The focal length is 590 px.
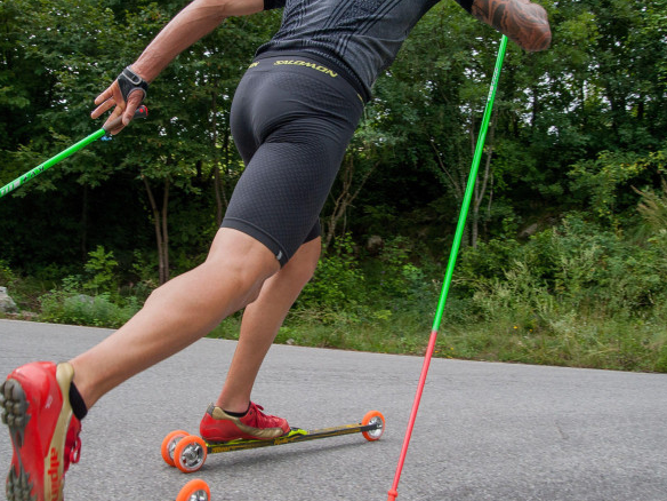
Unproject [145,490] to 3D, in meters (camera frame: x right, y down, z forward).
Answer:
(-0.55, 0.70, 1.74)

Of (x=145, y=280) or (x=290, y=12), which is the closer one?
(x=290, y=12)

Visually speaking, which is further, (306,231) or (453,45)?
(453,45)

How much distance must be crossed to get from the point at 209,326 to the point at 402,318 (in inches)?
367

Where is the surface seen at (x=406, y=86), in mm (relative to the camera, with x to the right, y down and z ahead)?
(1539, -3513, 12549)

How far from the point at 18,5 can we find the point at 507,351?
1140cm

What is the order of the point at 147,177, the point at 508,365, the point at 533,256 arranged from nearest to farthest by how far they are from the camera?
the point at 508,365
the point at 533,256
the point at 147,177

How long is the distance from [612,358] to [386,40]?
5.09 metres

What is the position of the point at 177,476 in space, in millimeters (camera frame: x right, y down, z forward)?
(-493, 708, 1862)

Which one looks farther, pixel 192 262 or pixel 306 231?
pixel 192 262

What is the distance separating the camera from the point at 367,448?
2.35 m

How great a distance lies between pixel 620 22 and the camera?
14.2 m

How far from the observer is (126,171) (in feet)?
43.5

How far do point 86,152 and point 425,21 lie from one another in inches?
293

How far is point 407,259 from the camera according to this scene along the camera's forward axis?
14.4 metres

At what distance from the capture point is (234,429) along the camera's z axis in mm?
2060

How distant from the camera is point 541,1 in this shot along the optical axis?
11.7 meters

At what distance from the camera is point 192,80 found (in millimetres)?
11624

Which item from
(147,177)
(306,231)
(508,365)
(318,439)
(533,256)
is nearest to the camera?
(306,231)

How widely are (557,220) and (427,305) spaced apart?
4.71 m

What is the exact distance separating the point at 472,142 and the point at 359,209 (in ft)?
12.5

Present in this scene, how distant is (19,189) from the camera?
11.9m

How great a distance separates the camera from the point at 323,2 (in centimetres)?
172
